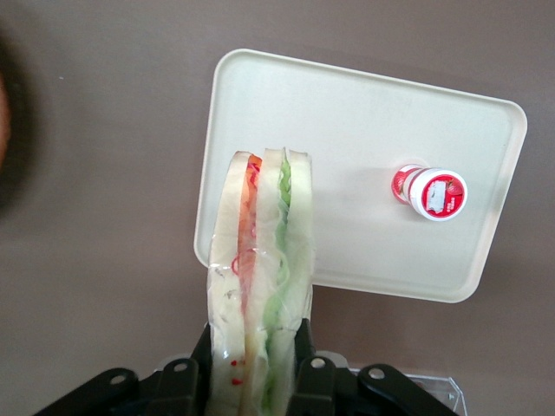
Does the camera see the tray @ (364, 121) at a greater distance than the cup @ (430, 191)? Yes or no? yes
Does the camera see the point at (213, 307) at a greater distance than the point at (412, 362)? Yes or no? no
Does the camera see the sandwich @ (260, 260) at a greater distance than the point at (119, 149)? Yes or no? no
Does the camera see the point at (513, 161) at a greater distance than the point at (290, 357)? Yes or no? yes
